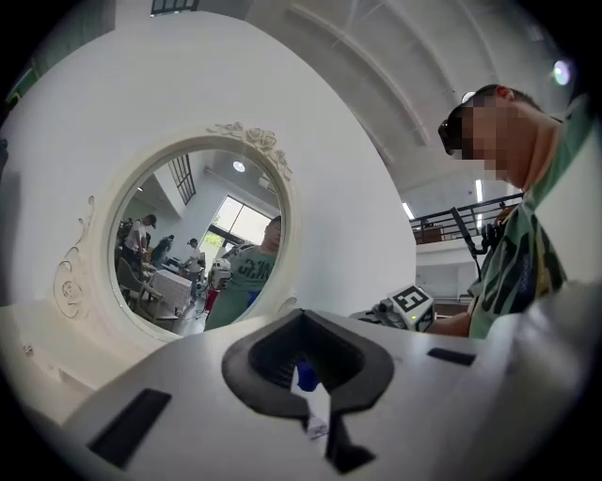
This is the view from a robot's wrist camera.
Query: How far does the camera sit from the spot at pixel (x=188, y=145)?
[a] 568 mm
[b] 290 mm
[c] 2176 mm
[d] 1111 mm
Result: [b] 290 mm
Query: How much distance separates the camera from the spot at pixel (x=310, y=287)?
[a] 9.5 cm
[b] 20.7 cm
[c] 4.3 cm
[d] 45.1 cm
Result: [d] 45.1 cm
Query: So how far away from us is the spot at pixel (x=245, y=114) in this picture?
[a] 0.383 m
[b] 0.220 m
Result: [a] 0.383 m
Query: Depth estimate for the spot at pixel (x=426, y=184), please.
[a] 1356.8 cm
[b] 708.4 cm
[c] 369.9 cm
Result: [c] 369.9 cm
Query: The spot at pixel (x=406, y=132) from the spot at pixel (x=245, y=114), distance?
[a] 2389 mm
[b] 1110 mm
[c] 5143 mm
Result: [c] 5143 mm
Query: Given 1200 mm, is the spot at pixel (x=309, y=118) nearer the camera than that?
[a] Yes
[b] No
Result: [a] Yes
